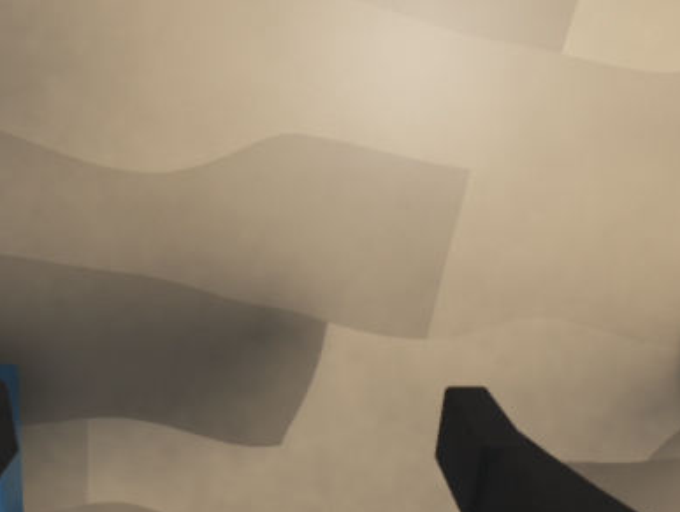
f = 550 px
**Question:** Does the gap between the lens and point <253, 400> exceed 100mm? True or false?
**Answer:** True.

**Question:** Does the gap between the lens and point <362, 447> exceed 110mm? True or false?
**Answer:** True.

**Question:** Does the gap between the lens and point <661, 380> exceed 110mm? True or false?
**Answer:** True.

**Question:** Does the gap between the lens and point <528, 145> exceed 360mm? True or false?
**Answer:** False.

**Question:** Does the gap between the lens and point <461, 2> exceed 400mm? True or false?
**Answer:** False.

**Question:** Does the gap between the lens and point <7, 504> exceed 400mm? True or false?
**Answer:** False.

